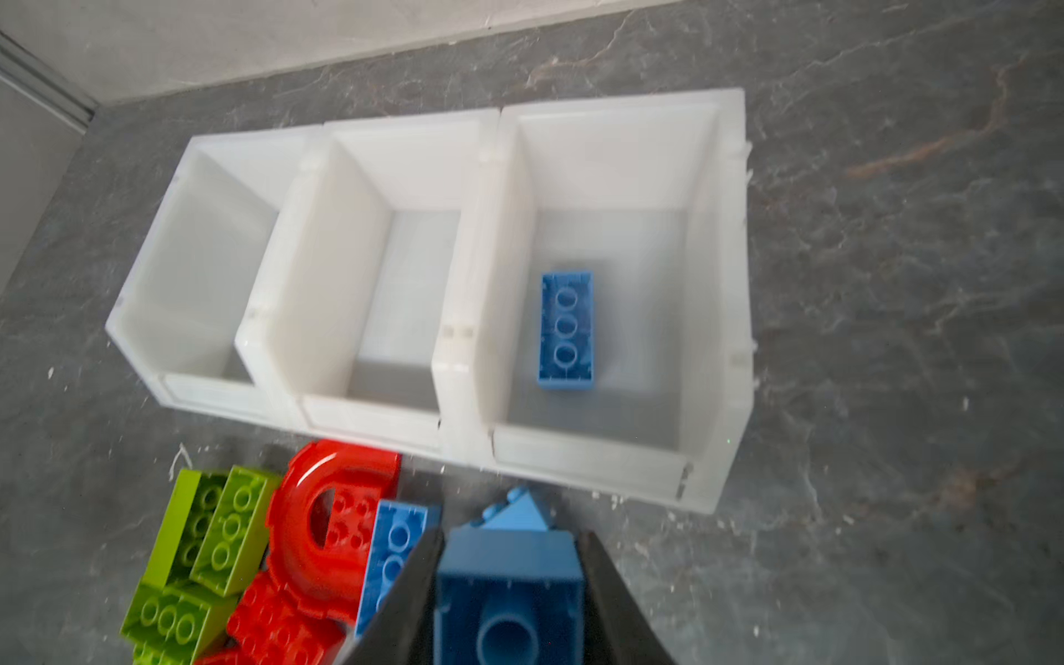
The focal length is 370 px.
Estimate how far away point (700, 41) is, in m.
0.287
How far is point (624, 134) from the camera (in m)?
0.200
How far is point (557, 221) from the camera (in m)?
0.264
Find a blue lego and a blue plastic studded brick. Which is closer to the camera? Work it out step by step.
Blue lego: at (507, 615), depth ~ 7.0 cm
Blue plastic studded brick: at (567, 322), depth ~ 21.2 cm
Compare the depths: 7.0 < 21.2
Closer to the camera: blue lego
